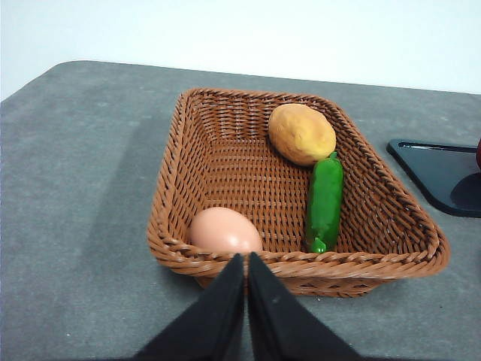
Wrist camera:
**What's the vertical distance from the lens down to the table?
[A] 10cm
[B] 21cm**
[B] 21cm

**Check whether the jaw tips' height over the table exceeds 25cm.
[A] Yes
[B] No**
[B] No

